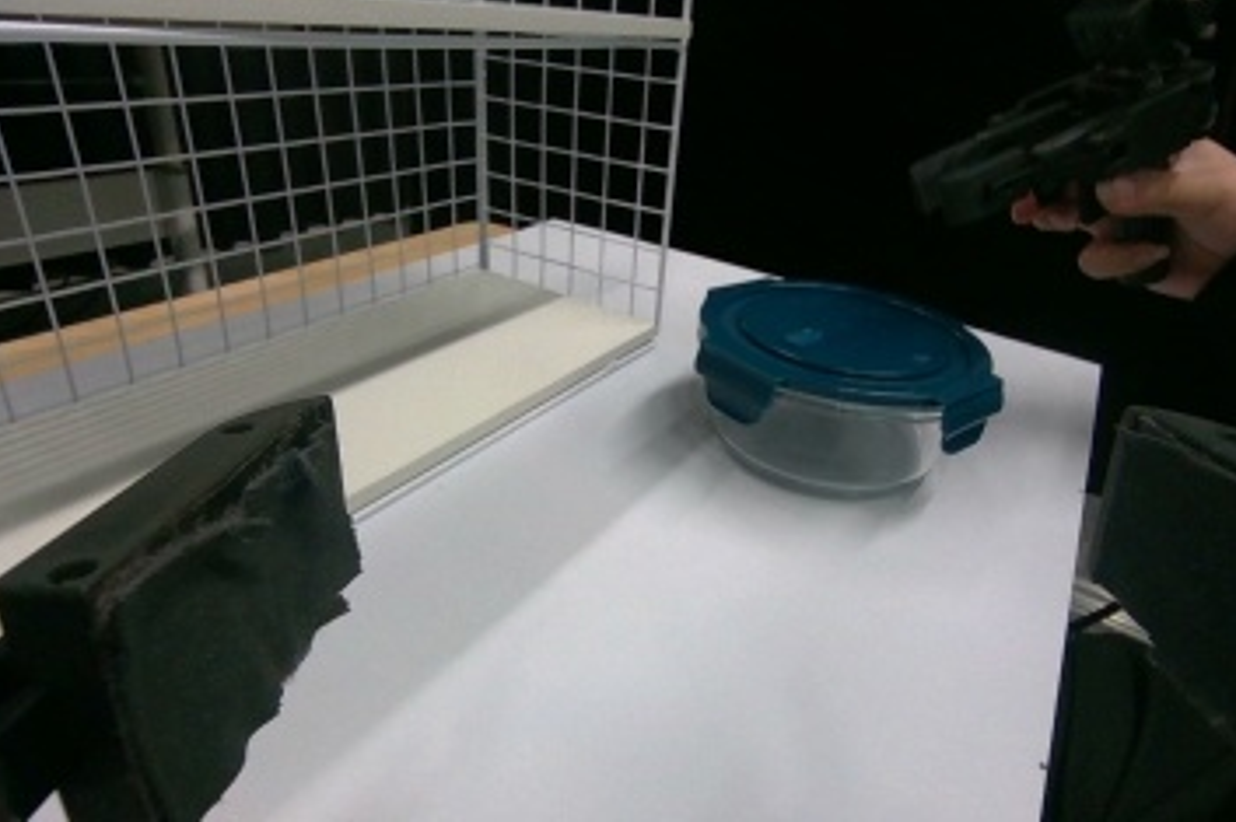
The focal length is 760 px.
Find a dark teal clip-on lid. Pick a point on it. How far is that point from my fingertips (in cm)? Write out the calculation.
Where the fingertips would meet: at (716, 446), depth ~ 11.2 cm
Dark teal clip-on lid: at (835, 341), depth ~ 36.6 cm
Forward = object depth - fingertip depth = 36.6 - 11.2 = 25.4 cm
Right of the fingertips ~ 8.1 cm
Down from the fingertips ~ -3.6 cm
Straight-line distance = sqrt(forward**2 + right**2 + down**2) = sqrt(25.4**2 + 8.1**2 + (-3.6)**2) = 26.9 cm
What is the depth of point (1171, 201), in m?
0.36
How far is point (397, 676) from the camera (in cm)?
25.2
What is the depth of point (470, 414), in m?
0.38
